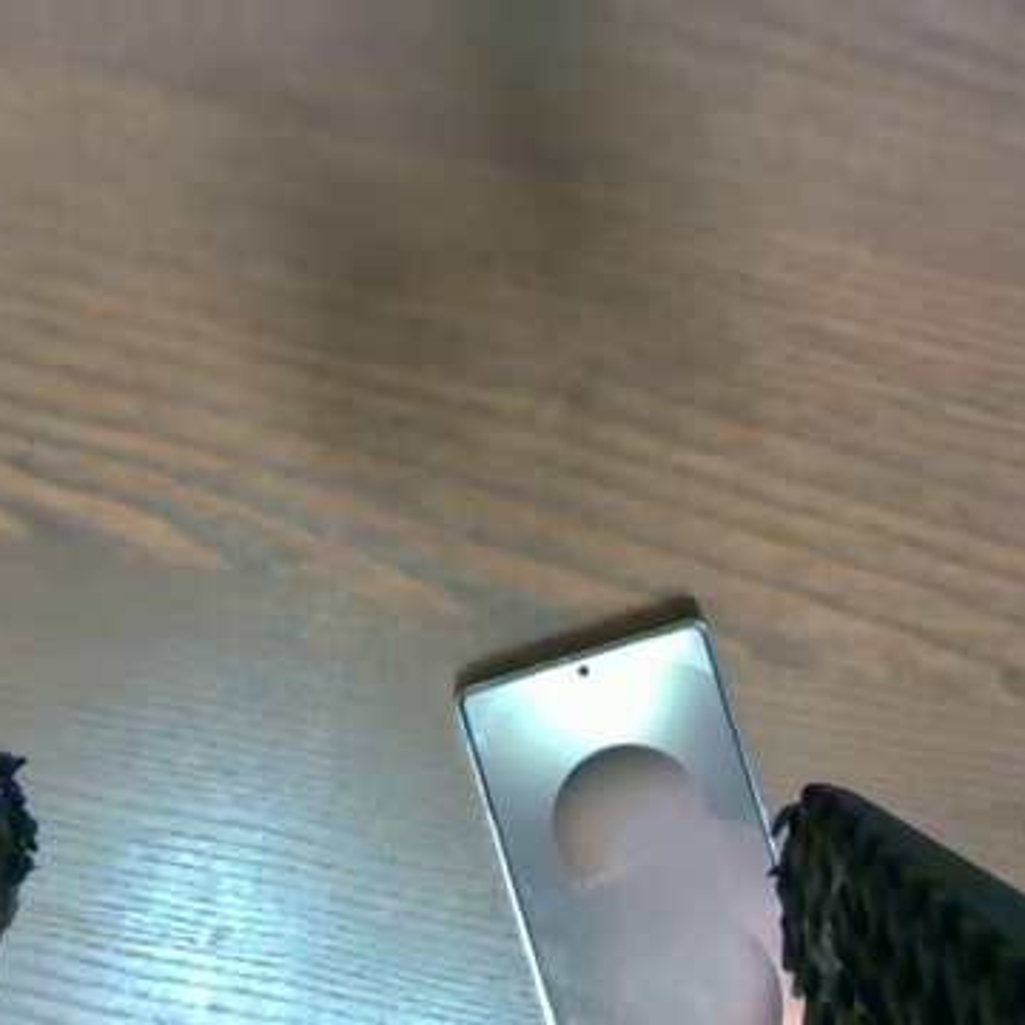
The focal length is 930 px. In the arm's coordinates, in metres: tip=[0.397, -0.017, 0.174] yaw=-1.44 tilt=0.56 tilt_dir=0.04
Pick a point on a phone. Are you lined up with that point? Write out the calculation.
Phone: at (630, 824)
Going straight down, the gripper lands at: (364, 688)
Gap right in the picture ≈ 0.078 m
Gap up in the picture ≈ -0.037 m
Picture right, in the arm's axes = (cos(yaw), sin(yaw)) = (cos(-1.44), sin(-1.44)) = (0.130, -0.991)
Picture up, in the arm's axes = (-sin(yaw), cos(yaw)) = (0.991, 0.130)
Move = gap right × picture right + gap up × picture up = 0.078 × (0.130, -0.991) + (-0.037) × (0.991, 0.130) = (-0.027, -0.082) m
Target = tip + move = (0.397, -0.017) + (-0.027, -0.082) = (0.370, -0.099) m
Distance to move = √((-0.027)² + (-0.082)²) = 0.086 m
Lined up (within 0.02 m)? 0.086 ≥ 0.02, so no
